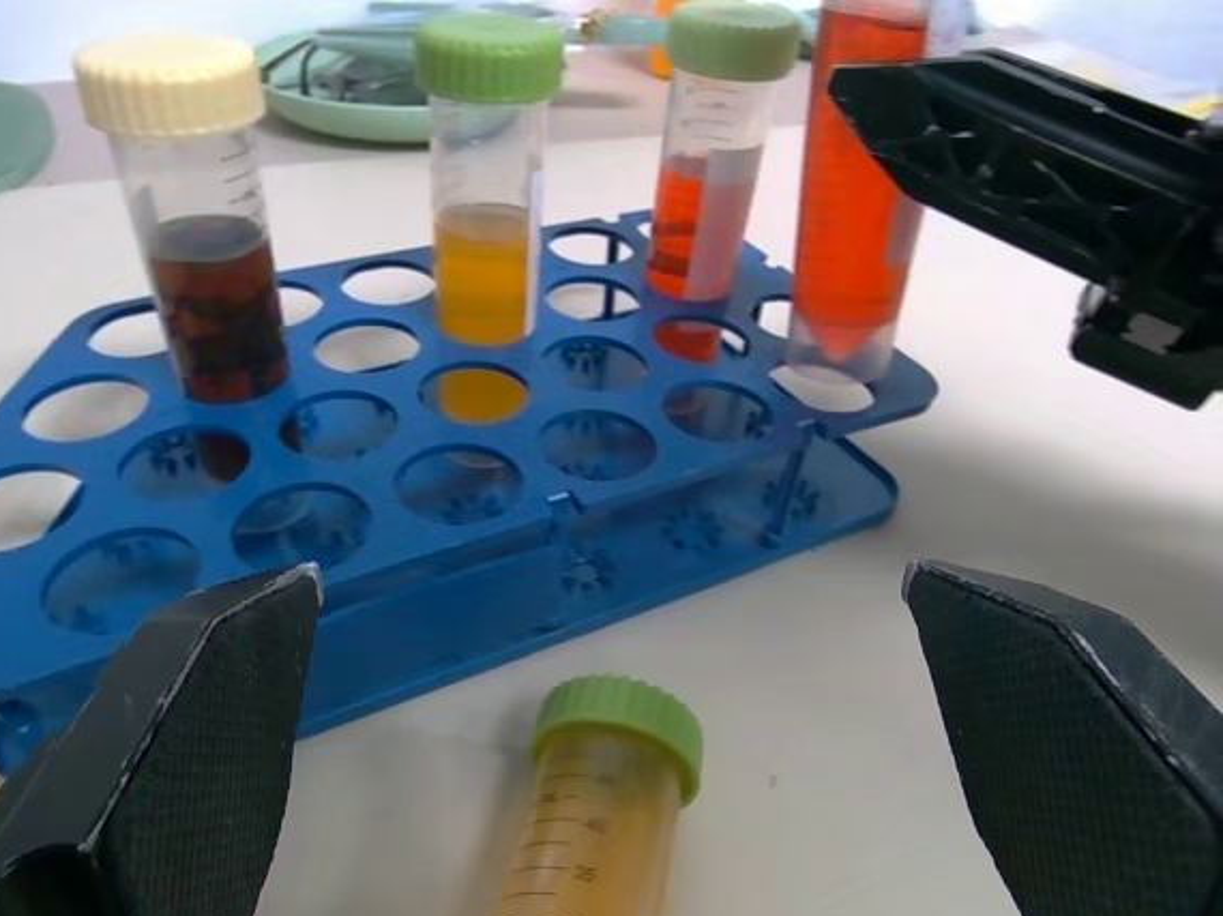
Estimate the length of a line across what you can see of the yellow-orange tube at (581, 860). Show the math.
Physical size: about 2.7 cm
Opposite edges: (517, 845), (667, 881)
Size in pixels = sqrt((667 - 517)^2 + (881 - 845)^2) = 154 px
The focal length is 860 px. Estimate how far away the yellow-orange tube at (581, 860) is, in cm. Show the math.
Depth = focal length * physical size / size in pixels = 860 * 2.7 / 154 = 15.1 cm
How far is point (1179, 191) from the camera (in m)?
0.149
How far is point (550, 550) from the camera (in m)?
0.186
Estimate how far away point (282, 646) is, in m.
0.087
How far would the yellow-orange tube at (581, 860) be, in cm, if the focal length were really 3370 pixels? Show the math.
Depth = focal length * physical size / size in pixels = 3370 * 2.7 / 154 = 59.1 cm
